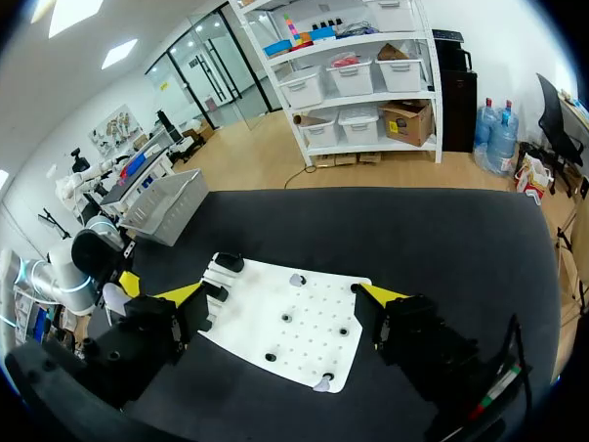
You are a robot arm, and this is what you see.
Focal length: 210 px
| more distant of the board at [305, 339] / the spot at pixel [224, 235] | the spot at pixel [224, 235] |
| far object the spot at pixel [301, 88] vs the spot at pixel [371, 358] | the spot at pixel [301, 88] |
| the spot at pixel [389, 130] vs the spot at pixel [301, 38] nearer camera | the spot at pixel [301, 38] |
